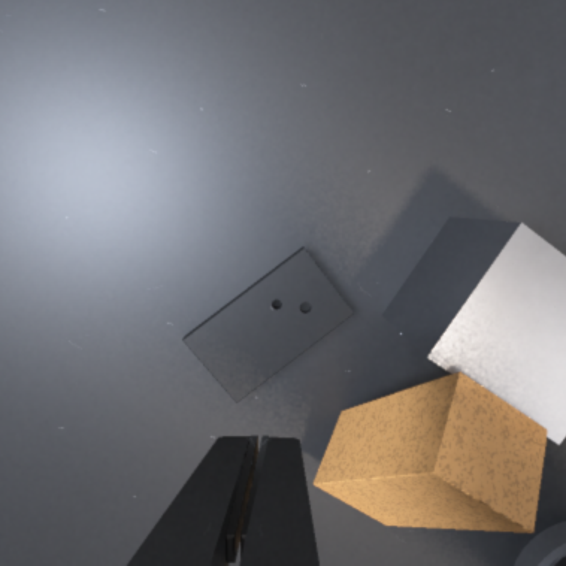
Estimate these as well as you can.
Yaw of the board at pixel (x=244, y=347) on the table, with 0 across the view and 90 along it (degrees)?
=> 37 degrees
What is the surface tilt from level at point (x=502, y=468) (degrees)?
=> 37 degrees
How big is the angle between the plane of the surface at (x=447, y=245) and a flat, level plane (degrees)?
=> 90 degrees
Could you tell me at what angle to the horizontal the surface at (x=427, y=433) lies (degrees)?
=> 90 degrees
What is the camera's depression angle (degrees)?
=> 80 degrees
